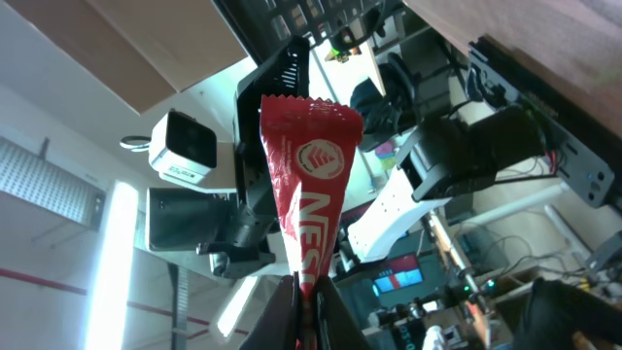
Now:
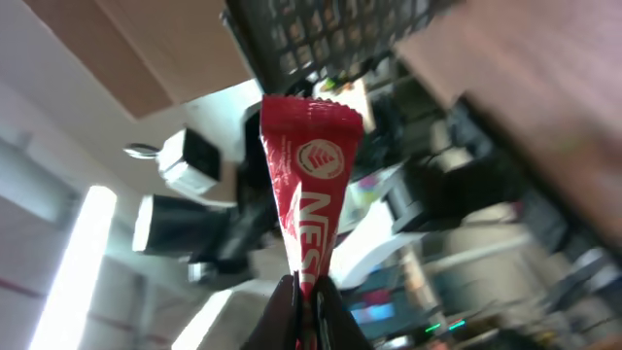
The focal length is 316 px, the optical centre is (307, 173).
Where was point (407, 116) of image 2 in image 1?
[419, 75]
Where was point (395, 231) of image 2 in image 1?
[416, 199]
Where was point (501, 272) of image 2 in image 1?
[531, 226]
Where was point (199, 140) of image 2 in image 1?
[191, 124]
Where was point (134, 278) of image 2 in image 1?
[170, 267]
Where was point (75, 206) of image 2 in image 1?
[103, 205]
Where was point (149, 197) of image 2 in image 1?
[147, 192]
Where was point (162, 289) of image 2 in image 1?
[196, 275]
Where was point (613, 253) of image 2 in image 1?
out of view
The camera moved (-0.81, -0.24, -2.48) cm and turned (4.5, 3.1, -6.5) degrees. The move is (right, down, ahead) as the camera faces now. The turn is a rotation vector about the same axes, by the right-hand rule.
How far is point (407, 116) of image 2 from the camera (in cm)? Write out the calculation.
Same point in image 1: (419, 75)
Lens distortion: small
Without the rotation = (419, 75) rotated by (-4.5, -3.1, 6.5) degrees = (407, 115)
Parallax in y = 115 - 116 = -1 px, too small to triangulate
Estimated depth ≈ 269.9 cm
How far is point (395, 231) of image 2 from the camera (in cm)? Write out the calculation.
Same point in image 1: (416, 199)
Lens distortion: small
Without the rotation = (416, 199) rotated by (-4.5, -3.1, 6.5) degrees = (393, 235)
Parallax in y = 235 - 231 = 4 px, too small to triangulate
Estimated depth ≈ 38.4 cm
